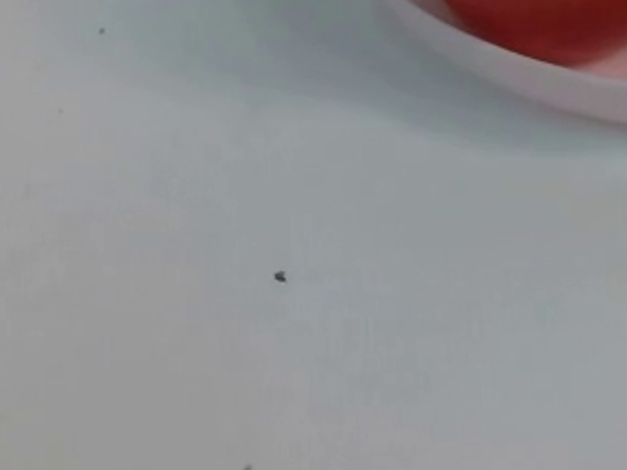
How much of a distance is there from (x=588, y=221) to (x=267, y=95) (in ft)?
0.30

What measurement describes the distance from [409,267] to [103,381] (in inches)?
2.68

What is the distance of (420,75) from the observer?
1.090 feet

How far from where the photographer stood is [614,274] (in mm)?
278

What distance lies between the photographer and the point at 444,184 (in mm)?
304

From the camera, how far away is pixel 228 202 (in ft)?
1.01

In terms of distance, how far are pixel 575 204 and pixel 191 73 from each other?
109 mm

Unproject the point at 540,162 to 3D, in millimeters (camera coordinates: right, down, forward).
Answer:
(53, -17, 305)

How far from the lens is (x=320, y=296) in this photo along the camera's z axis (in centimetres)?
28.5

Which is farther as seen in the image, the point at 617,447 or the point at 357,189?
the point at 357,189

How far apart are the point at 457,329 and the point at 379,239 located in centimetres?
3.2

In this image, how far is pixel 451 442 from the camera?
255 millimetres

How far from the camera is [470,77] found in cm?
33.1

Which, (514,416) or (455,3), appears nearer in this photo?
(514,416)

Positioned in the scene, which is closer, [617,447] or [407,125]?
[617,447]

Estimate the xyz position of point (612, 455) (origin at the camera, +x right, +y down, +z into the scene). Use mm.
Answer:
(56, 41, 248)

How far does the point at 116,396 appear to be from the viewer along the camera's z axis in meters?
0.27

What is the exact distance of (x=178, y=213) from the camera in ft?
1.01

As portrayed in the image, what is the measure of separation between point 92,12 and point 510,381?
6.70 inches

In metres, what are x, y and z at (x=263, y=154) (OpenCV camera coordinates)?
(-0.012, -0.020, 0.319)

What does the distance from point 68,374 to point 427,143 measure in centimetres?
9.8
